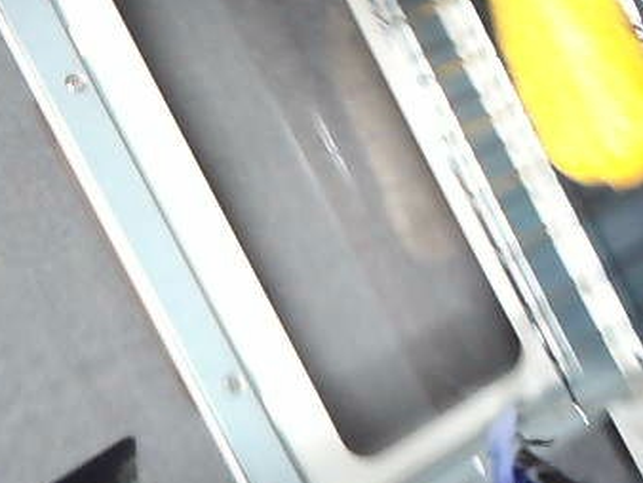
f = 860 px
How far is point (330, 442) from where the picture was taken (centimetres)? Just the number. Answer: 31.8
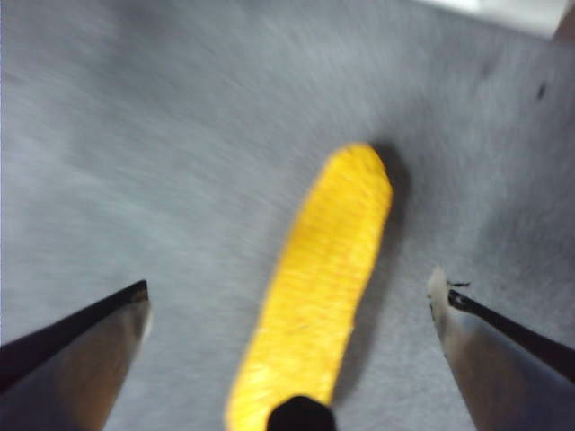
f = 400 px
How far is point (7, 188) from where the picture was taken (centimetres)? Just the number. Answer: 25.8
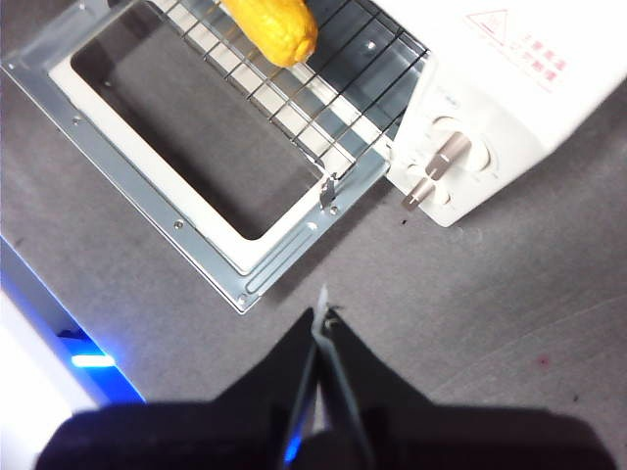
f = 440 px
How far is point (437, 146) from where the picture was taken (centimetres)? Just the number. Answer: 25.7
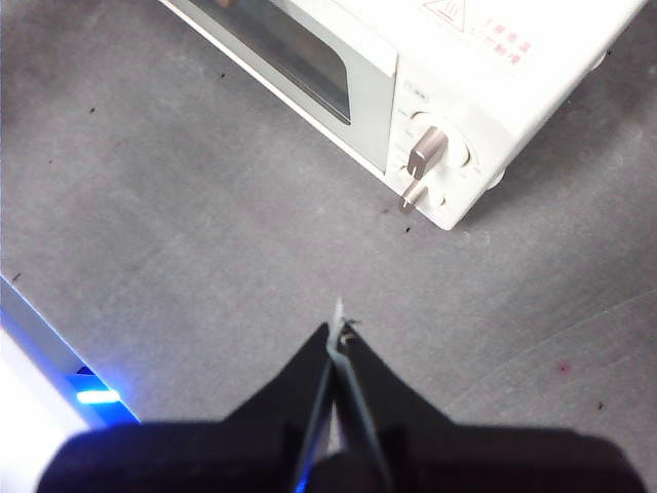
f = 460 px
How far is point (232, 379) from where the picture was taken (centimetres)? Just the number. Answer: 37.2
